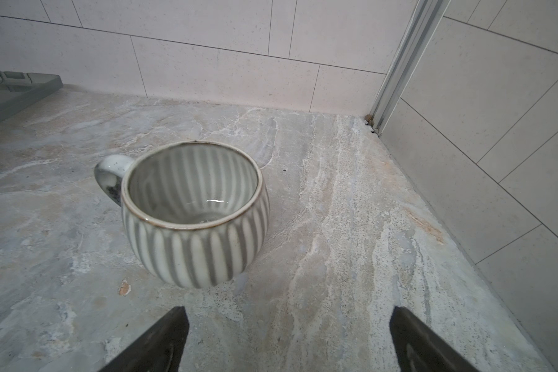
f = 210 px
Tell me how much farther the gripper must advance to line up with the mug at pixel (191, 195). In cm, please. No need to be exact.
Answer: 10 centimetres.
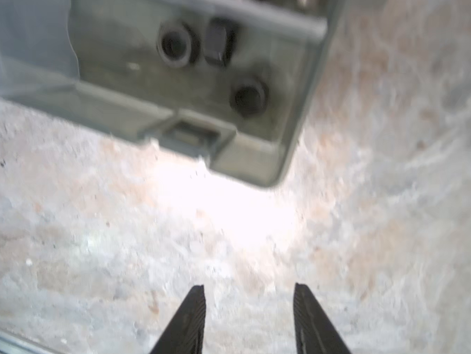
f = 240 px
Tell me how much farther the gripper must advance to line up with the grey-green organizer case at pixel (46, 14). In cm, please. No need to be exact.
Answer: 9 centimetres.
